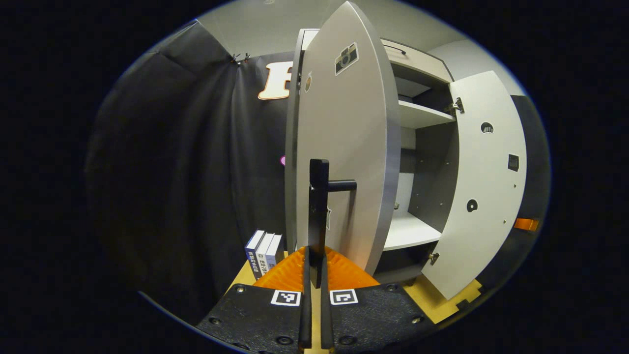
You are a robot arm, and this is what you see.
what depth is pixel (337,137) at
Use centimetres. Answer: About 15.5 centimetres.
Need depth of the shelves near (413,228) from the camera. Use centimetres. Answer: 45.1 centimetres or so.
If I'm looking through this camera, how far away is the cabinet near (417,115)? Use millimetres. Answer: 359 millimetres.
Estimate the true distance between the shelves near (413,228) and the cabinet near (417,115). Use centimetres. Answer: It's about 42.6 centimetres.
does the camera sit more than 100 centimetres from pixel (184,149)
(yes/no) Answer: no
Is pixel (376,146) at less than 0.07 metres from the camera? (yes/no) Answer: no
